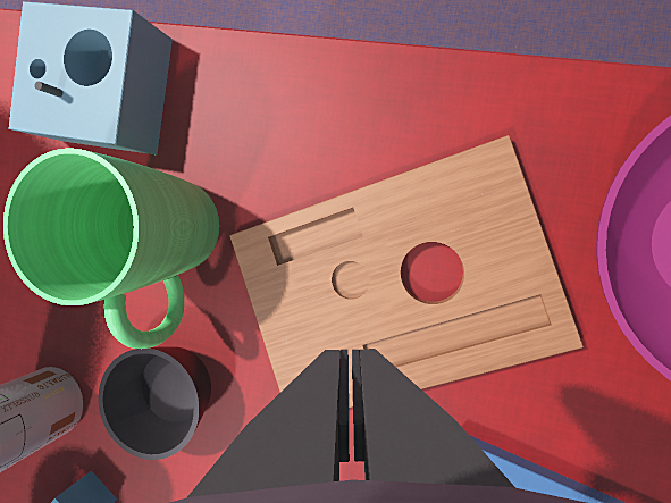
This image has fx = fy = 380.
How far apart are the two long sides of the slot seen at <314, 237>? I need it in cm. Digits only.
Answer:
2.0
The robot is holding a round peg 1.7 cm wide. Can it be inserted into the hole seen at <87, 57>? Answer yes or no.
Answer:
yes
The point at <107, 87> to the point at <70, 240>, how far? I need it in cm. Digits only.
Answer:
9.8
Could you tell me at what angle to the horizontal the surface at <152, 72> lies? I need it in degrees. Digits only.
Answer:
90
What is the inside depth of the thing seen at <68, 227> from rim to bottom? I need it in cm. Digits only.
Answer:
8.3
